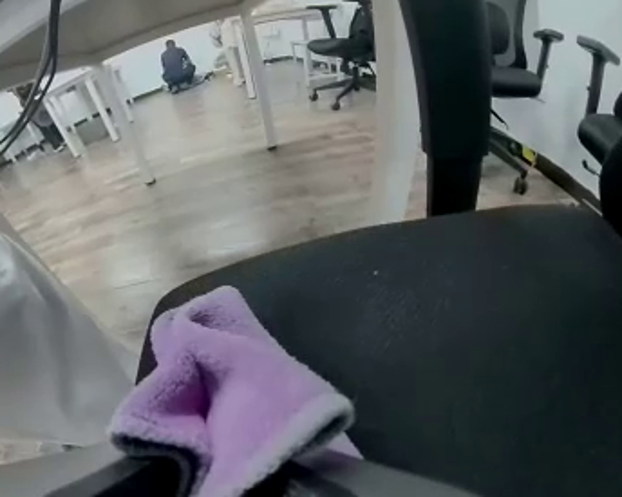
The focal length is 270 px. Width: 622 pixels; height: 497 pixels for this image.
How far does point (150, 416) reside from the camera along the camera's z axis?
0.062m

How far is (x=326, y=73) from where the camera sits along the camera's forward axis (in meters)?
2.659

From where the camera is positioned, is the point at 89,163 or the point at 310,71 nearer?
the point at 89,163

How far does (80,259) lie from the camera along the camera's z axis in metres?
0.904

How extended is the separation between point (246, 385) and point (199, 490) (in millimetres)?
39

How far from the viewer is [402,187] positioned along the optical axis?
504 mm

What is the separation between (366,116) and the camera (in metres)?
1.797

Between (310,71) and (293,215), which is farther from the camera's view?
(310,71)

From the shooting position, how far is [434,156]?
20.0cm

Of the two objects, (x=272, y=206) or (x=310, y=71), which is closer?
(x=272, y=206)

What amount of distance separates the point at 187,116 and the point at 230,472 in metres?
2.758

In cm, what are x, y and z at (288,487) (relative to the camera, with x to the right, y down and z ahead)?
(-0.2, 6.8, 6.3)

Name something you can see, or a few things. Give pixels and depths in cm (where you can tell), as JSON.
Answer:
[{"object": "lilac cloth", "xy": [223, 389], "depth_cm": 8.4}, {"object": "chair seat", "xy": [503, 346]}]

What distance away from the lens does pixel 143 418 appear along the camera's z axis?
6.0 centimetres

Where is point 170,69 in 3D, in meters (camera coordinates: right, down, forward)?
(-1.842, -2.766, 3.451)

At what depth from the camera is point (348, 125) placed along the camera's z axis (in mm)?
1675

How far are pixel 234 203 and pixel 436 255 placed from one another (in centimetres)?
105.0

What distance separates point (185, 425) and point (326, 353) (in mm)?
72
